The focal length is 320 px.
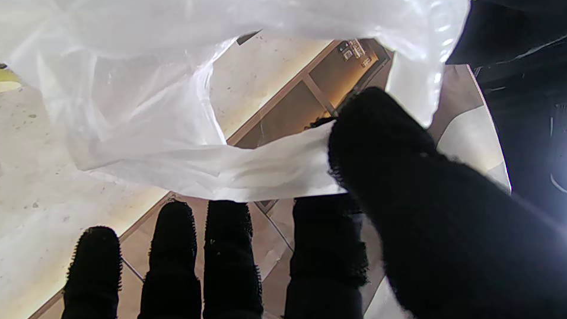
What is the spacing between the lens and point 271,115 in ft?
2.285

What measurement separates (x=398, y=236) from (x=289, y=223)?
0.587 metres

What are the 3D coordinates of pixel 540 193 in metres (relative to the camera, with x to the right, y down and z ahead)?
(2.021, 0.271, 2.806)

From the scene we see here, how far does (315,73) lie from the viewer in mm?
848

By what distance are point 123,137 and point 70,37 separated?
0.051 m

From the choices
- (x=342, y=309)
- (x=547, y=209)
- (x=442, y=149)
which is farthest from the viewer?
(x=547, y=209)

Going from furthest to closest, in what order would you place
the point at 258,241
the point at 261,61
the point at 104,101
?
the point at 261,61
the point at 258,241
the point at 104,101

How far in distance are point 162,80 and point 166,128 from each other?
0.078ft

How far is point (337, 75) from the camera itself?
35.63 inches

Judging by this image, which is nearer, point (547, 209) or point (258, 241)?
point (258, 241)

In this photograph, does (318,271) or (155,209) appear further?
(155,209)

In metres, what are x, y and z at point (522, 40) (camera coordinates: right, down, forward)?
(0.209, -0.105, 0.315)

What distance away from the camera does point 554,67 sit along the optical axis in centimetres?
314.7

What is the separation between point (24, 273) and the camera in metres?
0.395

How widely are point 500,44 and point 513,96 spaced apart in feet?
11.678

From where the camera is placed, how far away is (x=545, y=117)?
2982mm

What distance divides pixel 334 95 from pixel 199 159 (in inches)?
30.19

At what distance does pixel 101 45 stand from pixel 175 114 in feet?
0.149

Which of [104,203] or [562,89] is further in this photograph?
[562,89]

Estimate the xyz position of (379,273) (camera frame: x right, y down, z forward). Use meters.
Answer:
(0.206, 0.250, 0.730)

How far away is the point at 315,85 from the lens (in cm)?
83.4

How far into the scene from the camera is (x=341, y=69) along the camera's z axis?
92.3cm

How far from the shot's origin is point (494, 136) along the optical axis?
1.346 meters
